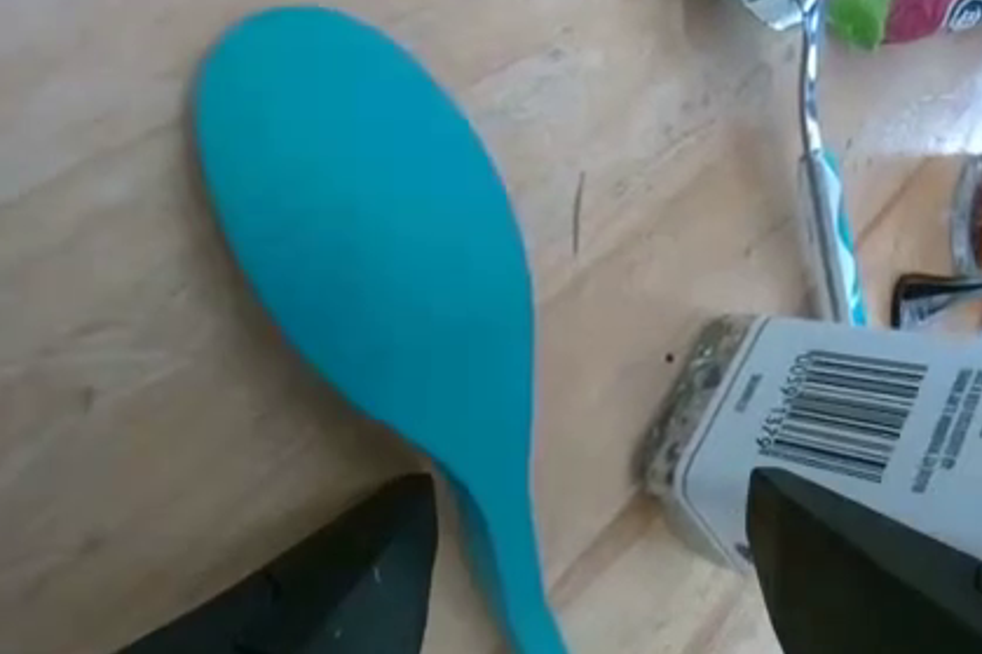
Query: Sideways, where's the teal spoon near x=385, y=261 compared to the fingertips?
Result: My estimate is 1.0 inches left.
